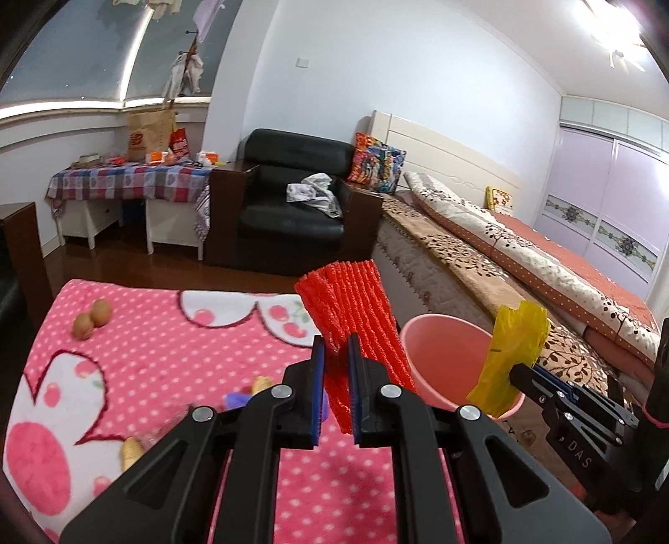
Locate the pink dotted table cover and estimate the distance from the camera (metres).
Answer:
(167, 356), 0.252 metres

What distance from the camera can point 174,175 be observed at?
3.502ft

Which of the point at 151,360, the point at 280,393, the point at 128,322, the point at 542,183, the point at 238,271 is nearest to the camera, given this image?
the point at 280,393

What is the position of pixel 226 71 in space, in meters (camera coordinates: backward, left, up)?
(-1.269, 0.769, 1.443)

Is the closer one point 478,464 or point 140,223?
point 478,464

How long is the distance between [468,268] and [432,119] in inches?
65.42

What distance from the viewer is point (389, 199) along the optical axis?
156.9 cm

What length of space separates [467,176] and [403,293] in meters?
1.52

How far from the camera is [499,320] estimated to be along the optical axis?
7.15 inches

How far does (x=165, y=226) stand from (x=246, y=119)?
97.5 cm

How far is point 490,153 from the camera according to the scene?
1.95 metres

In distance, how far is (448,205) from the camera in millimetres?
1243

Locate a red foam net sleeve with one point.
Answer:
(356, 318)

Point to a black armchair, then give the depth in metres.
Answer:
[293, 201], 1.412 metres

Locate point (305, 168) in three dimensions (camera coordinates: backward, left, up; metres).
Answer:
(-1.606, 0.200, 0.712)

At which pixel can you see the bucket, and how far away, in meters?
(443, 360), 0.436 meters

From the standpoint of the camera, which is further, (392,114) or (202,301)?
(392,114)

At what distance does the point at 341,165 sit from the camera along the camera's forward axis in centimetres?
163.8

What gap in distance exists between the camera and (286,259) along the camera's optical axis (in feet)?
4.48

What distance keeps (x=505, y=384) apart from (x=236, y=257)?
4.431 feet

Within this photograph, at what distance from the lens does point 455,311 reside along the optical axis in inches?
29.71
